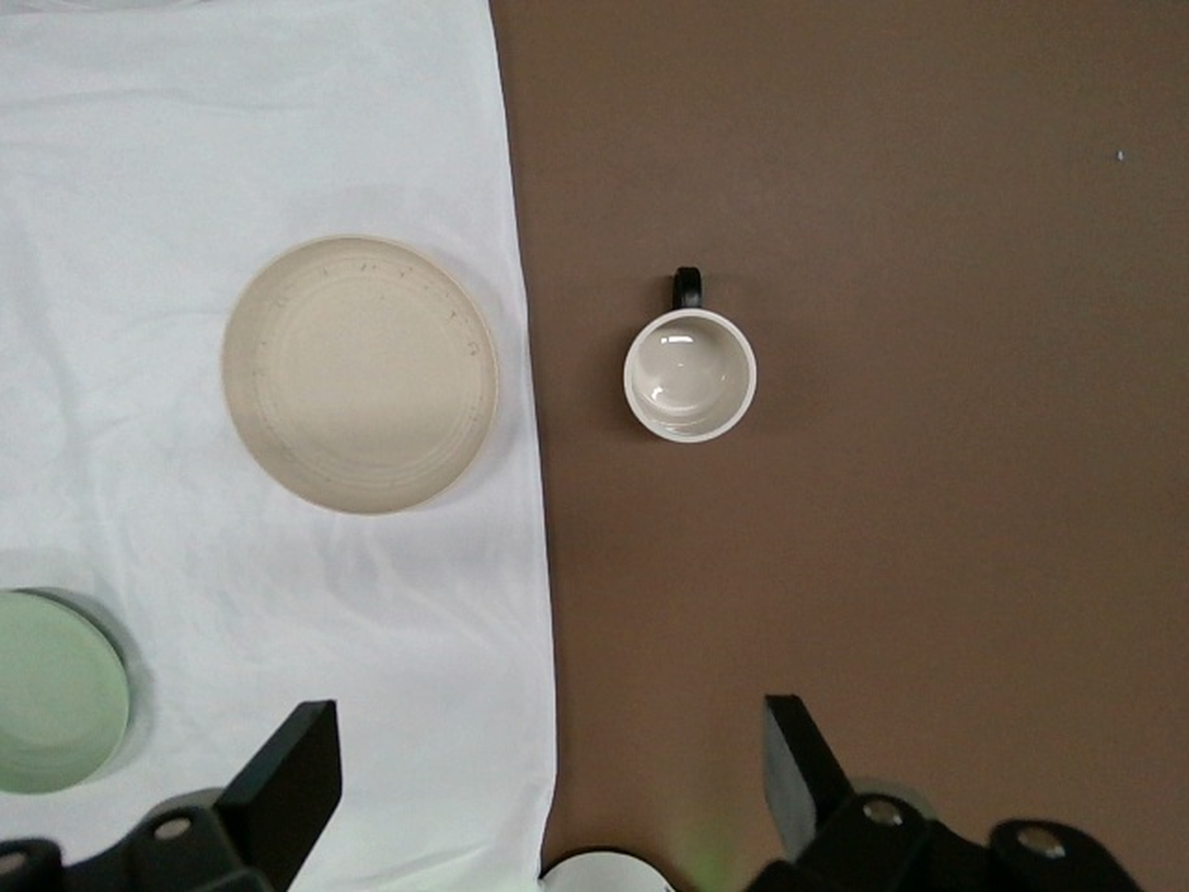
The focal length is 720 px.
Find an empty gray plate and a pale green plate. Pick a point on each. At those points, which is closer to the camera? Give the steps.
Empty gray plate: at (361, 372), depth: about 59.6 cm
Pale green plate: at (56, 690), depth: about 66.2 cm
Comparison: 59.6 < 66.2
Answer: empty gray plate
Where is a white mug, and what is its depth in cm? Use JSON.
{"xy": [688, 378], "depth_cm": 59.5}
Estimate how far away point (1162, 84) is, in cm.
54.7
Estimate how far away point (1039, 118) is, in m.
0.554
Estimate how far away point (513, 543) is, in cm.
62.6
